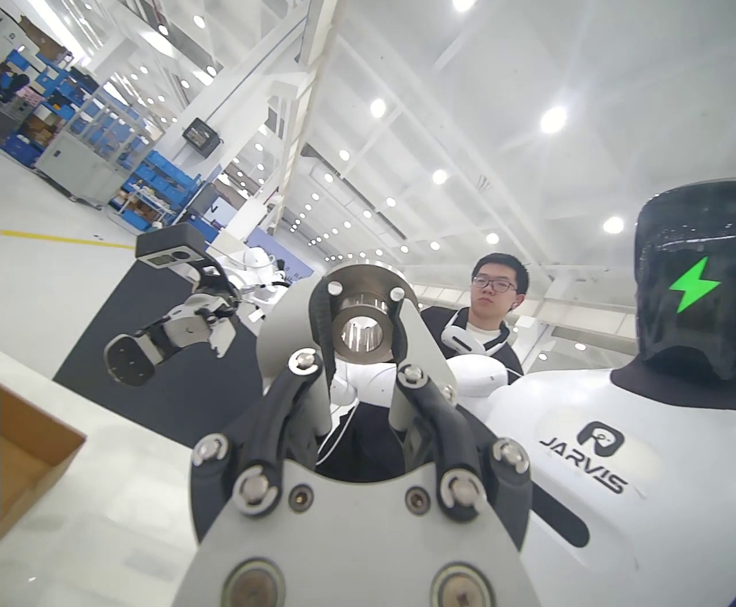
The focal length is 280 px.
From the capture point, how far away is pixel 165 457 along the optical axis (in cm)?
50.2

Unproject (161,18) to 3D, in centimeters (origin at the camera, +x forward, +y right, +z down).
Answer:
(443.5, -361.5, -528.4)

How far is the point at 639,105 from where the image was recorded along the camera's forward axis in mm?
2300

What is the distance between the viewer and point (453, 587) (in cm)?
4.6

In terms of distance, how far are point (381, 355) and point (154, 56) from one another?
7.682m

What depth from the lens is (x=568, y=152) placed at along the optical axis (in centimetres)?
311.2

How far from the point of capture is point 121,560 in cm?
30.4

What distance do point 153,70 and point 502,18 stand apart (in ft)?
20.828

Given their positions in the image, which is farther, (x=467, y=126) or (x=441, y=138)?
(x=441, y=138)

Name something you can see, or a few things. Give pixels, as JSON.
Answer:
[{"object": "flanged metal hub", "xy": [369, 274]}]

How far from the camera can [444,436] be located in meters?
0.071

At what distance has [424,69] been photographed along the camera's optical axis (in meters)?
3.291

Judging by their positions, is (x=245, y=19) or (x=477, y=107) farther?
(x=245, y=19)

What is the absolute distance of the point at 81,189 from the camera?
14.188ft

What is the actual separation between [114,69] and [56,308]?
5.760 m

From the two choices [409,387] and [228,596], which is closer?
[228,596]

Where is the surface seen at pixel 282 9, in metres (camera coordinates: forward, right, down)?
(3.663, -1.104, -4.318)

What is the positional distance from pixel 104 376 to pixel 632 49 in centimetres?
426.2
